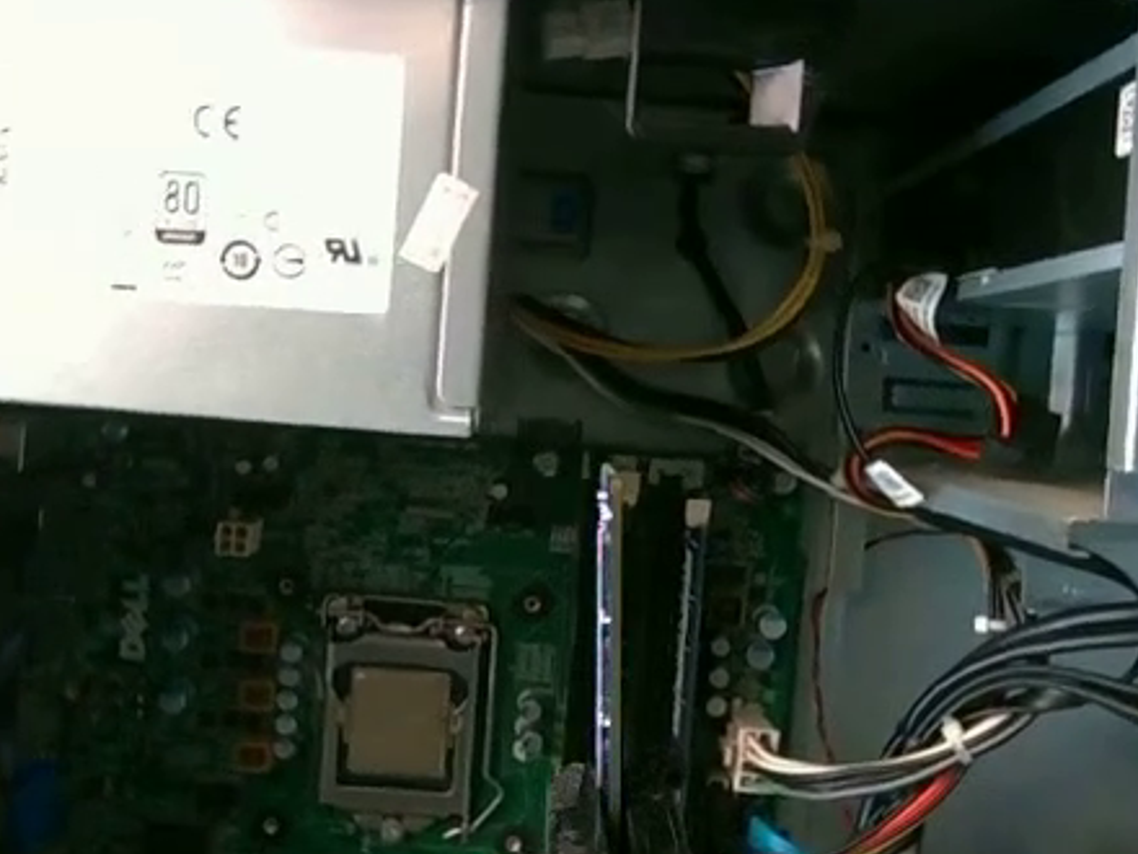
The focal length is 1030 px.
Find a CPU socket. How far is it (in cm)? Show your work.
Location: (409, 661)
Opposite edges: (394, 817), (410, 600)
Size in the image = sqrt((410 - 394)**2 + (817 - 600)**2) = 218 px
Physical size ~ 6.6 cm
Depth = focal length * physical size / size in the image = 1030 * 6.6 / 218 = 31.2 cm
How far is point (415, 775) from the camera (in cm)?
31.0
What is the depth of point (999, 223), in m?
0.231
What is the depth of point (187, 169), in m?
0.169
